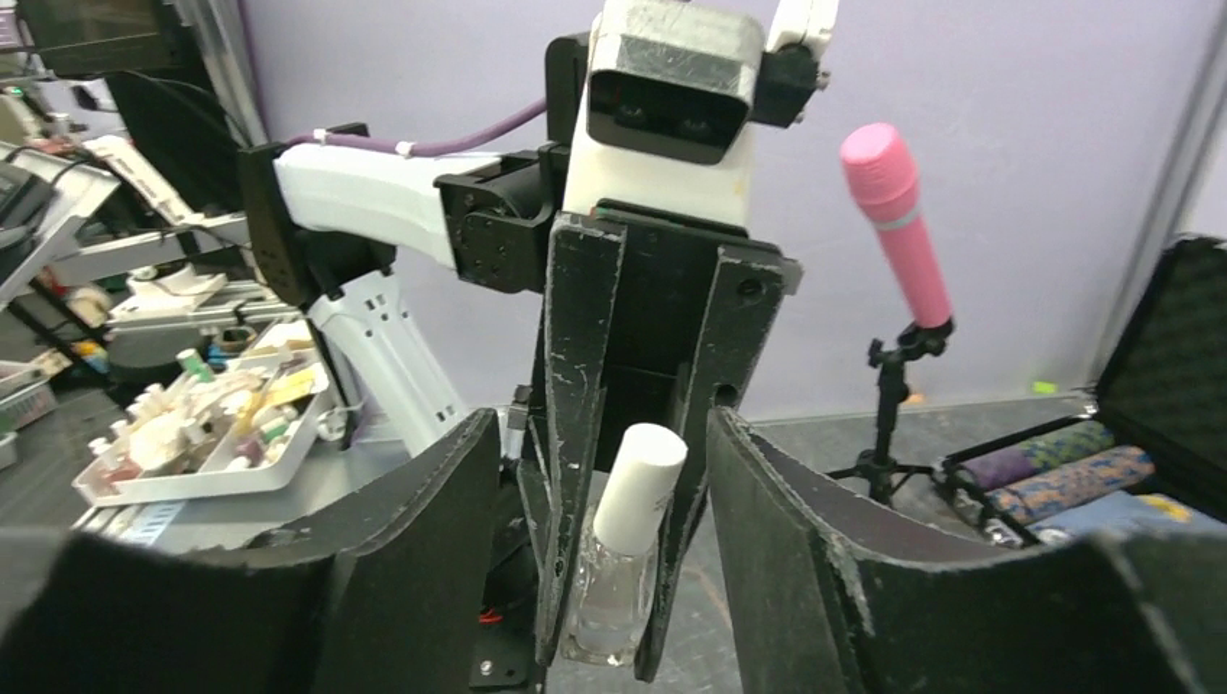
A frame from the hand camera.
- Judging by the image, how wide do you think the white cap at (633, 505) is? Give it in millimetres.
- 15 mm
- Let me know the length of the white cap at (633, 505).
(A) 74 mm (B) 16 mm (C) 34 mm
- (C)
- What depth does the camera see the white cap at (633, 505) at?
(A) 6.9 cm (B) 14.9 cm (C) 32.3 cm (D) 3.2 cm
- (B)
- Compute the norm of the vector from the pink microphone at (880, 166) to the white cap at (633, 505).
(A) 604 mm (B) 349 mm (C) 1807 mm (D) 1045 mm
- (B)
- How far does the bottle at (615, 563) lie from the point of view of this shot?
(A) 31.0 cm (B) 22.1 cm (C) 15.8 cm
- (C)
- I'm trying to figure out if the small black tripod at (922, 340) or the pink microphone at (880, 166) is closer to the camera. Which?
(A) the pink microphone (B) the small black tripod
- (A)
